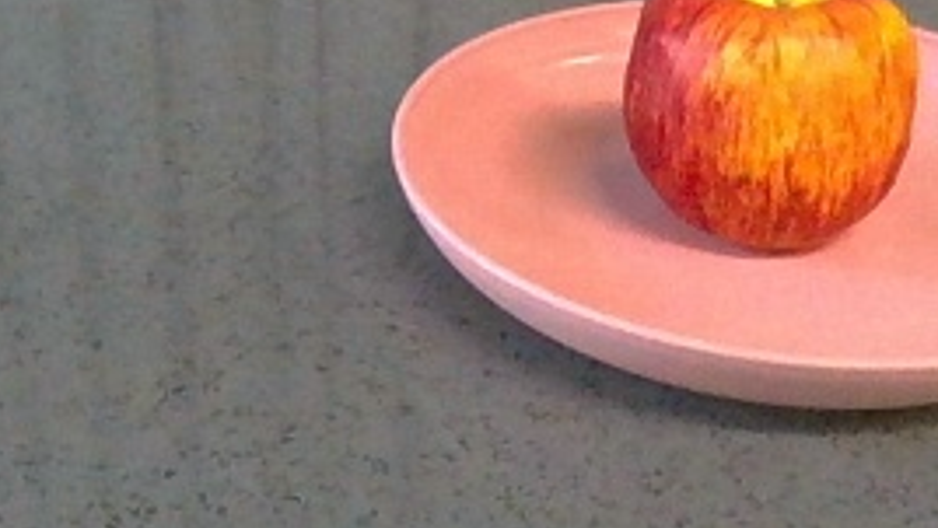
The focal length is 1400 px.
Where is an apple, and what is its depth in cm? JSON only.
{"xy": [775, 68], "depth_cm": 31.8}
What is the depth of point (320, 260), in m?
0.357
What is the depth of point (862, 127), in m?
0.324
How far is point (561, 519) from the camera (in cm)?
27.2
